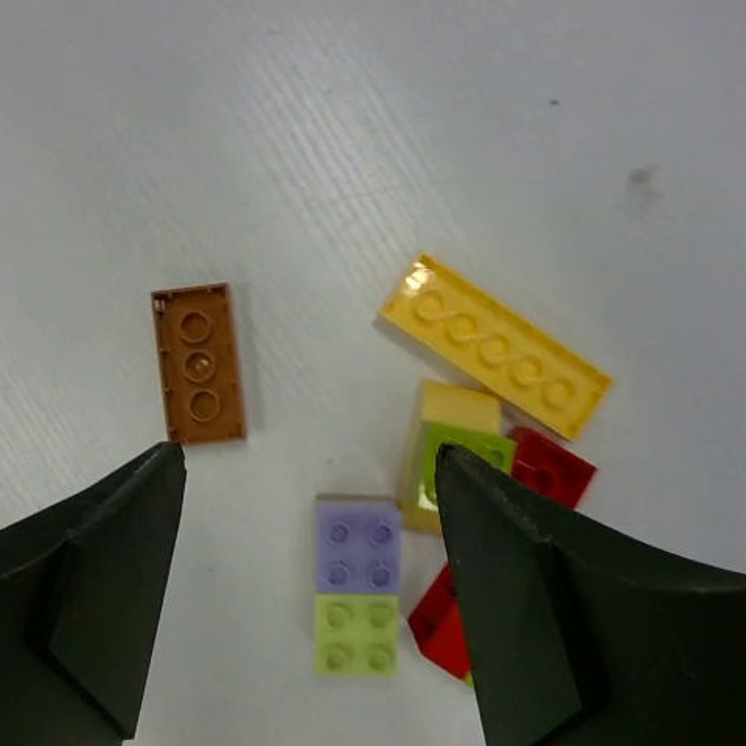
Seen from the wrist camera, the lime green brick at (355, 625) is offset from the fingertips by 18 mm right.
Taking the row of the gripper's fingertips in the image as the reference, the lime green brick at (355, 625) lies below it.
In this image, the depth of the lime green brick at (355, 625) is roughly 227 mm.
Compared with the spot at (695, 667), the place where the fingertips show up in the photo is higher.
